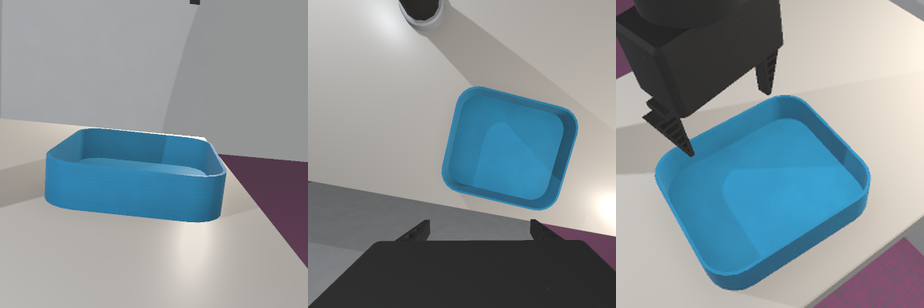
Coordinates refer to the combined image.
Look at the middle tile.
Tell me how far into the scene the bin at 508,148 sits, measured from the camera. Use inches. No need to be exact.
14
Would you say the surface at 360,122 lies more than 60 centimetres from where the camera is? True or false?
False
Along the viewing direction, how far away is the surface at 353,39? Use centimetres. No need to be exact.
38
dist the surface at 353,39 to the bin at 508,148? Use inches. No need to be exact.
16
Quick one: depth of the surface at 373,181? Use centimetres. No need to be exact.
41
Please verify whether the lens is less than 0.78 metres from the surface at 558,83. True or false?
True
